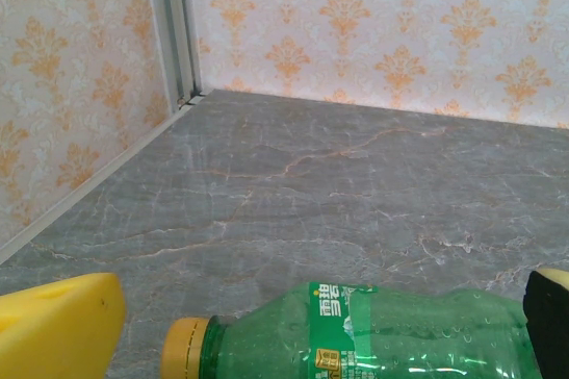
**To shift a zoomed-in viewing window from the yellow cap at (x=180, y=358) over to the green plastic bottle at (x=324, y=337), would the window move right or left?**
Right.

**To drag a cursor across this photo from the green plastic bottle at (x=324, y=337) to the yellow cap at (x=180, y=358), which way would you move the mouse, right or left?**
Left.

